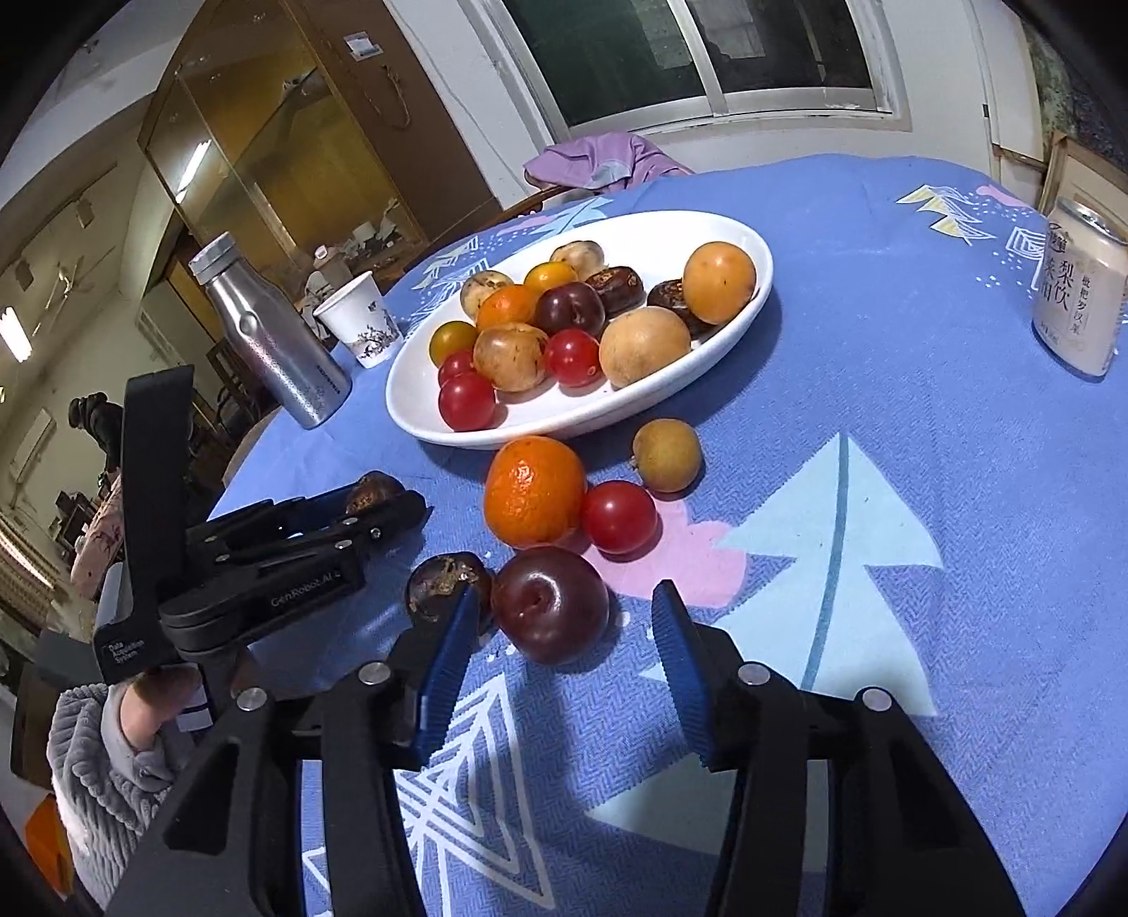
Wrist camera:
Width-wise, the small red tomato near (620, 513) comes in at 2.7 cm.
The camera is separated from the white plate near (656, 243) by 28.8 cm.
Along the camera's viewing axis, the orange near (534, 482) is 15.3 cm out.
